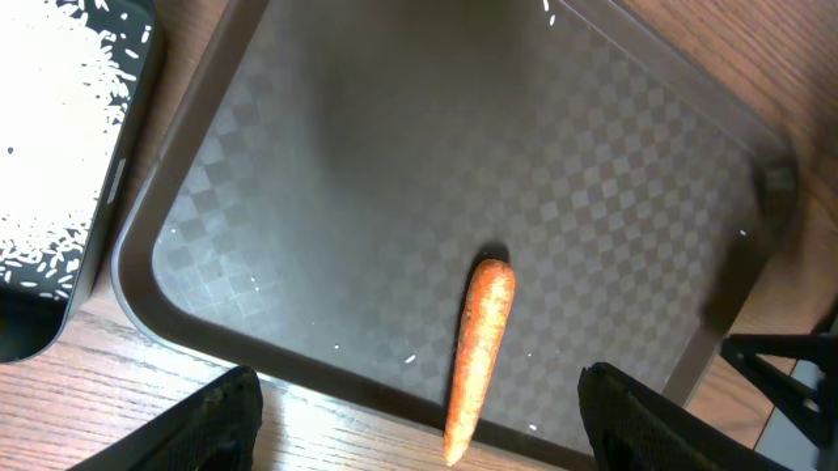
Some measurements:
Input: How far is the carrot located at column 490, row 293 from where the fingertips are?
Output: ~175 mm
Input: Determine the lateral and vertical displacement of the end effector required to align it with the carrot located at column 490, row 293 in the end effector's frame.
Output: right: 43 mm / down: 76 mm
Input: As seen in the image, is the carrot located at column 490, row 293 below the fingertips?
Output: no
